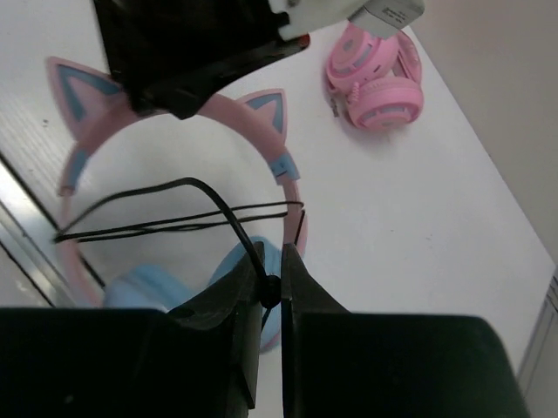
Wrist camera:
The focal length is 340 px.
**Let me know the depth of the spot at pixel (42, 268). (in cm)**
29.5cm

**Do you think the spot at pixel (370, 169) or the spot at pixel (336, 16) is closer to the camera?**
the spot at pixel (336, 16)

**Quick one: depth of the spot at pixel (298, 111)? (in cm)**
48.2cm

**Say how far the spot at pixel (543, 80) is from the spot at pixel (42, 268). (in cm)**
75.7cm

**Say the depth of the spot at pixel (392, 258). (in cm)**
50.5cm

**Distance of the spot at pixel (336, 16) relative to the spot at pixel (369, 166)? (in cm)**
37.9cm

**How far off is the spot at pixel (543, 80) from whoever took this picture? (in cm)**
57.5cm

